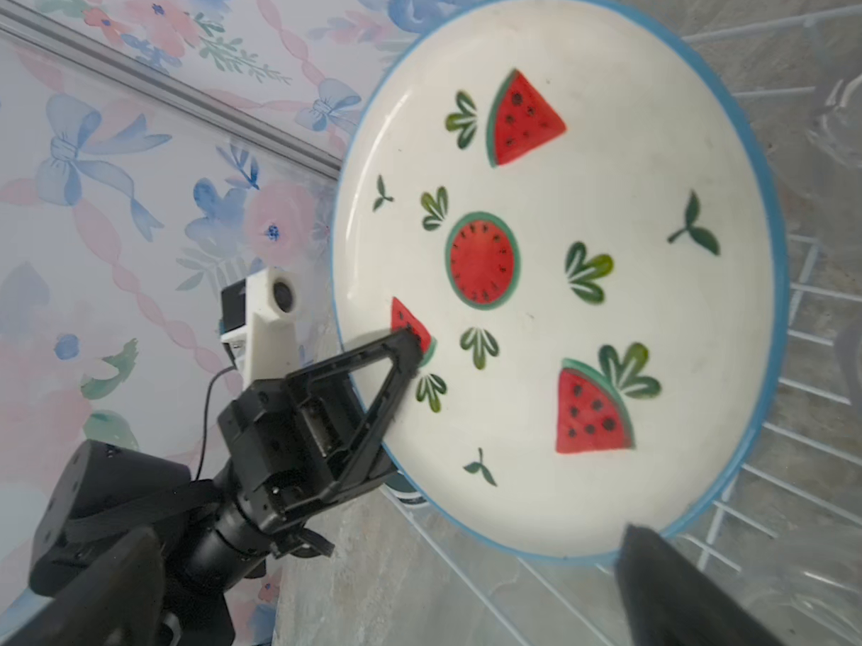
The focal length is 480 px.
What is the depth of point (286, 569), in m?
0.680
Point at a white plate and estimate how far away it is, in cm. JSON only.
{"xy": [556, 269], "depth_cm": 18.0}
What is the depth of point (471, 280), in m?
0.214
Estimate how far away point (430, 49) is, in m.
0.206
